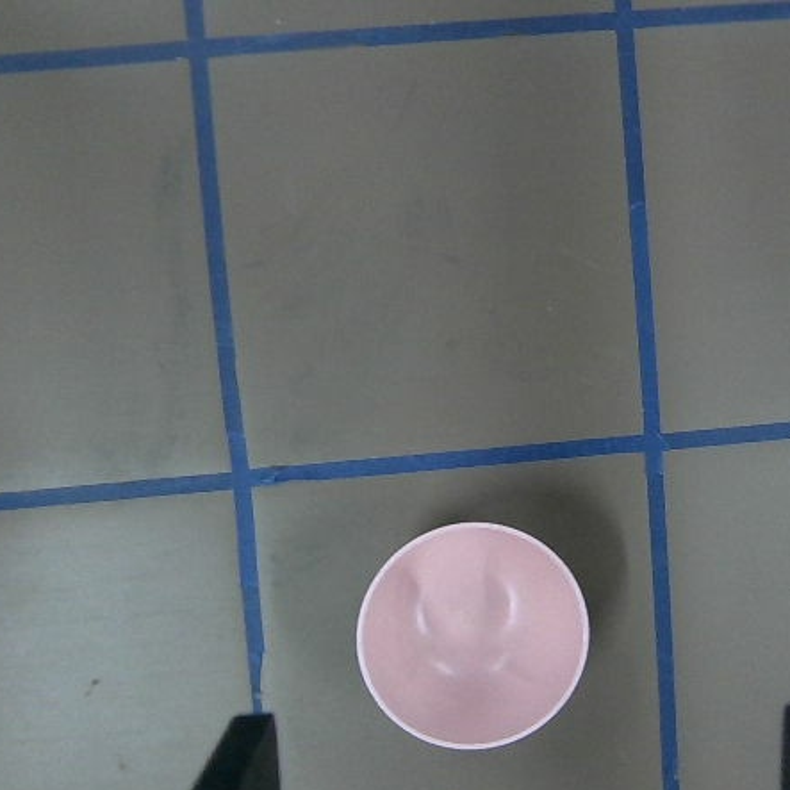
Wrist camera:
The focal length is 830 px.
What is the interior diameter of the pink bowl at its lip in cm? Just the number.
11.4
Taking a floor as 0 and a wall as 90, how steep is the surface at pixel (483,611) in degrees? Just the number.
4
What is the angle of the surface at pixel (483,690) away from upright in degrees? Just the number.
40
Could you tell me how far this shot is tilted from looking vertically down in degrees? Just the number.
2
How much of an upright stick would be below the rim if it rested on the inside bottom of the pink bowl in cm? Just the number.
4.7
